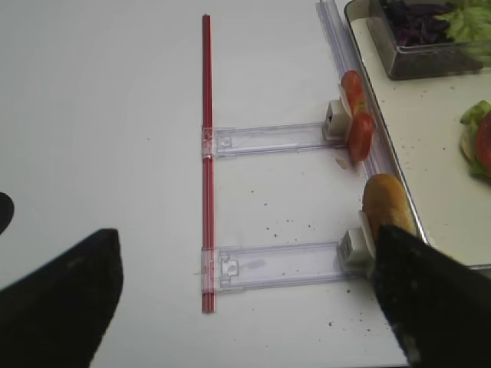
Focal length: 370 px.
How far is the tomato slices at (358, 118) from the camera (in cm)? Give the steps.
Real span ≈ 9.0 cm
Edges: (354, 71), (363, 159)
Span in pixels = sqrt((363 - 354)^2 + (159 - 71)^2) = 88 px
Distance from the camera = focal length * real span / span in pixels = 370 * 9.0 / 88 = 37.8 cm
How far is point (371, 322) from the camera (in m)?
0.303
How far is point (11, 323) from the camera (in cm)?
6.8
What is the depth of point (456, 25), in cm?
45.5
